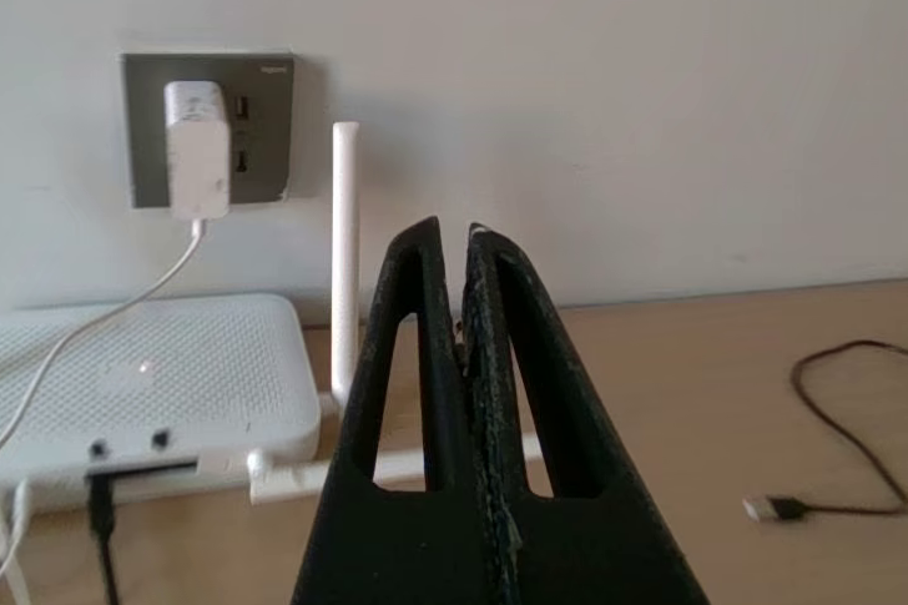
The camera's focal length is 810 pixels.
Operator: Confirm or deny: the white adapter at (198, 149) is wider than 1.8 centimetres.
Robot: Yes.
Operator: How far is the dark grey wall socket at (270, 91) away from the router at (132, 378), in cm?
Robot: 17.8 centimetres.
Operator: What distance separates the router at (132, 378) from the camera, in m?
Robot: 0.443 metres.
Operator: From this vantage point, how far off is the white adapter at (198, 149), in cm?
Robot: 42.6 centimetres.
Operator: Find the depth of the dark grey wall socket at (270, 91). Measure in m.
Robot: 0.459 metres.
